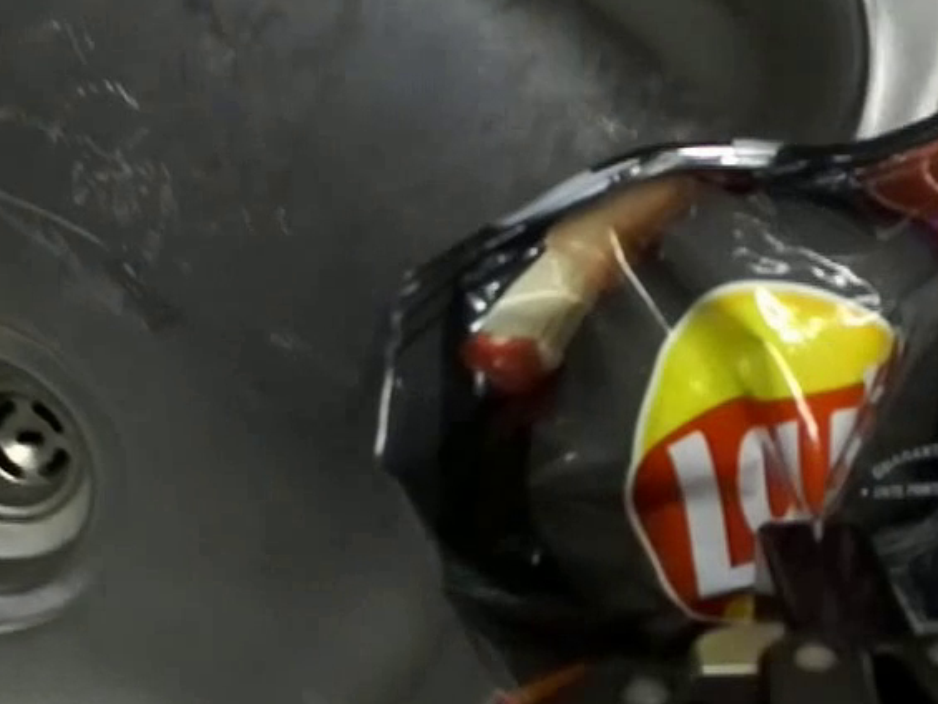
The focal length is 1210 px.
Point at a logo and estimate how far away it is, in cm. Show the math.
Pixel: (772, 357)
Edge pixels: (665, 589), (806, 286)
Size in the image = √((806 - 665)² + (589 - 286)²) = 334 px
True size ≈ 4.5 cm
Distance = focal length × true size / size in the image = 1210 × 4.5 / 334 = 16.3 cm
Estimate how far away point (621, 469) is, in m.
0.168
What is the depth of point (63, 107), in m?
0.389
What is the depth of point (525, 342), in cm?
16.9
